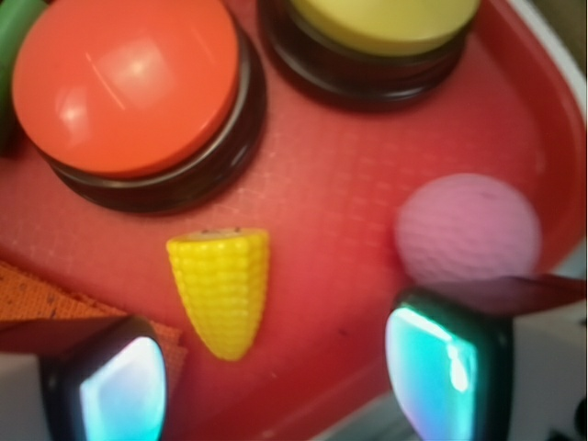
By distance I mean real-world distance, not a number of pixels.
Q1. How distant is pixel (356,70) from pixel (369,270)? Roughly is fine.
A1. 71 millimeters.

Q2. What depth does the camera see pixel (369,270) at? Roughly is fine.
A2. 114 millimeters.

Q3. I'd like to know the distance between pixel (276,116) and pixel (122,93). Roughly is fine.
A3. 55 millimeters.

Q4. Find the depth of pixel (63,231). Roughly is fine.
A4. 111 millimeters.

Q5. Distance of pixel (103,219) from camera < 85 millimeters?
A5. No.

